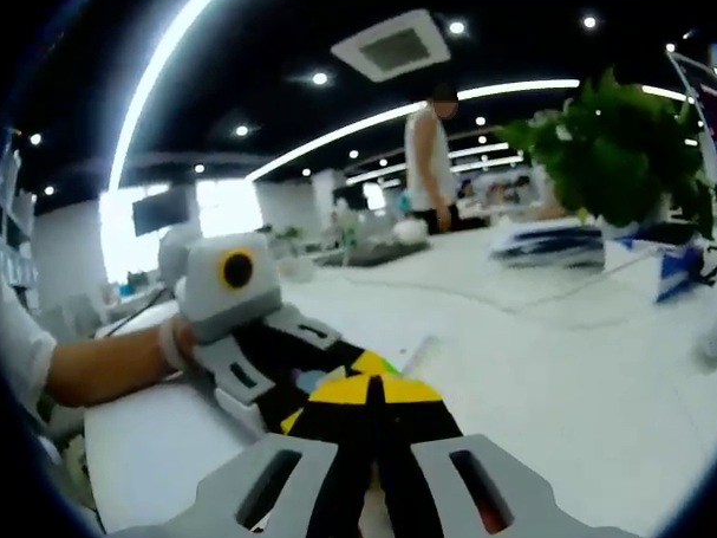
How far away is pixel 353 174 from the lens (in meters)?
5.35

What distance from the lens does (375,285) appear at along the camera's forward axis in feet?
1.50

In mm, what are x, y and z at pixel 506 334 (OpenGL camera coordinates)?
(128, -58, -187)

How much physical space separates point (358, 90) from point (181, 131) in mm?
2721

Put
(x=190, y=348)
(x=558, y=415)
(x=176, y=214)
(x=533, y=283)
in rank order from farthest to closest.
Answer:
(x=176, y=214), (x=533, y=283), (x=190, y=348), (x=558, y=415)

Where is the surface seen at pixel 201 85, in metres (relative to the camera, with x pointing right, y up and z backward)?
(-1.845, 2.069, -1.869)

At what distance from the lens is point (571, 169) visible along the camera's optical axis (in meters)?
0.20

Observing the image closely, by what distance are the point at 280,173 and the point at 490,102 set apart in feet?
15.90

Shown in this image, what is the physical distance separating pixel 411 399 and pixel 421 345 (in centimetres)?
13.4

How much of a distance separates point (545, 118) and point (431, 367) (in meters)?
0.38

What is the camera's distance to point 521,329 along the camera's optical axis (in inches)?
7.25

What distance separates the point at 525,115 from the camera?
12.373 feet

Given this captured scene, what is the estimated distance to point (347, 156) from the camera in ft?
17.45

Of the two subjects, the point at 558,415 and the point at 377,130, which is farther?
the point at 377,130

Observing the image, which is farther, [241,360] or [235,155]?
[235,155]

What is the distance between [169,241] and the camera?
0.14m

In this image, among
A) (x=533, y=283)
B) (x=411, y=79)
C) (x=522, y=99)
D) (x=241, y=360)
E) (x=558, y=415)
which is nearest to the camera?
(x=558, y=415)

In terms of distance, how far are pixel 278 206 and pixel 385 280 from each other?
559.1 centimetres

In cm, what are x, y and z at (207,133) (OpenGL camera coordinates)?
(-240.4, 209.6, -298.8)

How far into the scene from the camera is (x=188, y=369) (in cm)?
20.8

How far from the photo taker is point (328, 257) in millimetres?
916

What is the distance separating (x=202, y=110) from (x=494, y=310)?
3.77 m

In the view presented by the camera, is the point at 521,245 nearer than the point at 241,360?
No
